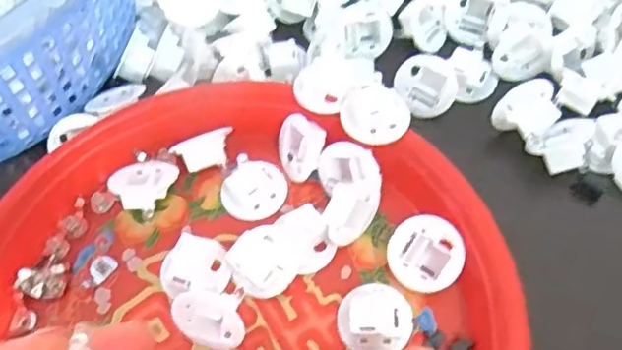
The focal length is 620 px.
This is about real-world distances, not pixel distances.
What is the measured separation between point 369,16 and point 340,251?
139 millimetres

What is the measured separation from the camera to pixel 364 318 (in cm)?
26.5

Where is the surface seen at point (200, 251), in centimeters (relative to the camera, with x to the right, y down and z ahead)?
(-5.3, 3.6, 29.3)

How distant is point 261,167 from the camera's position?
1.031 feet

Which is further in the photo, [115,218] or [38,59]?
[115,218]

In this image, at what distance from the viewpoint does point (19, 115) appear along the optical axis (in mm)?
296

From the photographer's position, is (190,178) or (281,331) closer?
(281,331)

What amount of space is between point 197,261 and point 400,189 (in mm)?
107

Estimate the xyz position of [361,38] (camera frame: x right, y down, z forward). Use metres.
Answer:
(0.030, -0.080, 0.362)

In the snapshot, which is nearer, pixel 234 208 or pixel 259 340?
pixel 259 340

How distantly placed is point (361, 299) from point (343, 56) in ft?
0.435

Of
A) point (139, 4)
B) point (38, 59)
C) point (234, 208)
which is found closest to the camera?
point (38, 59)

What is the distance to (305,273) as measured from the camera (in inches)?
11.39

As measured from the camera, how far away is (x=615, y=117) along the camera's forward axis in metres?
0.316

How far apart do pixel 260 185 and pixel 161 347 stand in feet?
0.292

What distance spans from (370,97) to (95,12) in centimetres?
13.9

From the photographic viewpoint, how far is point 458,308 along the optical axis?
28.0 cm

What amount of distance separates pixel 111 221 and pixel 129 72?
0.091m

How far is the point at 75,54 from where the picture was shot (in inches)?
11.79

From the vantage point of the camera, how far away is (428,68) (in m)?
0.329

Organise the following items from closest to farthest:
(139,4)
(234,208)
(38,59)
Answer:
(38,59) → (234,208) → (139,4)

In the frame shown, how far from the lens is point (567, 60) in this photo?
341mm

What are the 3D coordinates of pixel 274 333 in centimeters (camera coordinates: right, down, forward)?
(-1.7, 7.1, 27.8)
